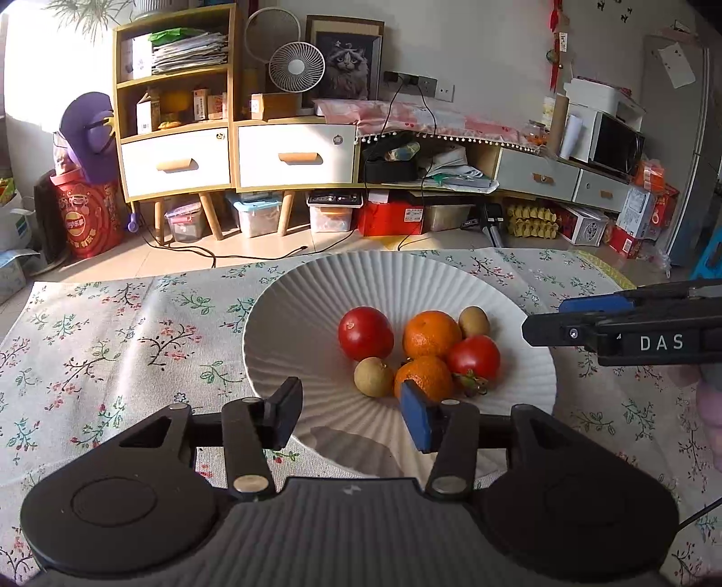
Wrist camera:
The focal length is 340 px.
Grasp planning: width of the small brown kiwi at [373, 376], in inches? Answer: 1.0 inches.
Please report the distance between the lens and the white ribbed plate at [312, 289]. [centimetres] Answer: 25.5 centimetres.
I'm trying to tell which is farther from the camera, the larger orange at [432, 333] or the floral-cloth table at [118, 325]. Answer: The floral-cloth table.
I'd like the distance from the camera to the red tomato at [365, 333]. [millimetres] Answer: 217 millimetres.
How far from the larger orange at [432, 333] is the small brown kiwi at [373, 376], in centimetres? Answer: 5.0 centimetres.
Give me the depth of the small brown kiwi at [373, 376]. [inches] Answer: 7.9 inches.
